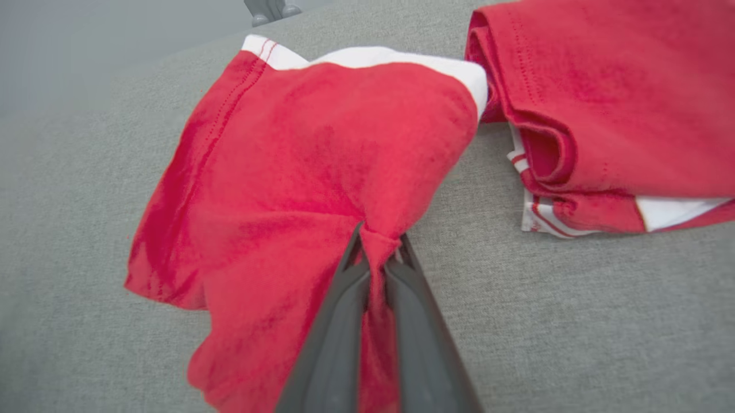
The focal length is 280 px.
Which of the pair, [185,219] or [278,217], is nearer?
[278,217]

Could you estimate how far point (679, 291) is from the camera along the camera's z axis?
0.128 m

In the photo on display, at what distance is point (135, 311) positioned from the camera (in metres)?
0.178

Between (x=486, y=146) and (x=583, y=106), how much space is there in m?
0.053

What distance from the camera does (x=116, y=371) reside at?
16.7 cm

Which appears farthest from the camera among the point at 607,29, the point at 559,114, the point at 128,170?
the point at 128,170

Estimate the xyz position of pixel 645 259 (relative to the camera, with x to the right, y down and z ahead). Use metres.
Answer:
(0.139, 0.027, 0.137)

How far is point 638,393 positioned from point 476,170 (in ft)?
0.423

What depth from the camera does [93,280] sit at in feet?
0.637

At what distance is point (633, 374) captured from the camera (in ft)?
0.398

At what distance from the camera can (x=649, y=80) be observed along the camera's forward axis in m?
0.137

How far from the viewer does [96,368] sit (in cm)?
17.1

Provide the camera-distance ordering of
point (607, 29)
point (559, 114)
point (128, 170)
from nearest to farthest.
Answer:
point (559, 114)
point (607, 29)
point (128, 170)

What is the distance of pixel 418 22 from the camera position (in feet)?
0.802

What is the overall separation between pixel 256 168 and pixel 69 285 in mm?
182

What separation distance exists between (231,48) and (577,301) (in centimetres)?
35.3

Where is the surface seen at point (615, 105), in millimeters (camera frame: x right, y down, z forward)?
(122, -50, 135)

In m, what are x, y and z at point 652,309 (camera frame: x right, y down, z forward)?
(0.134, 0.049, 0.128)

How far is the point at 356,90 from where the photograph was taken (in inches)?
5.55

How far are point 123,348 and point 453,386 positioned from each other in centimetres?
21.5

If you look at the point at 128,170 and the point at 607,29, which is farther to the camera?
the point at 128,170

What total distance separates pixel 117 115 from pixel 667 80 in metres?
0.428
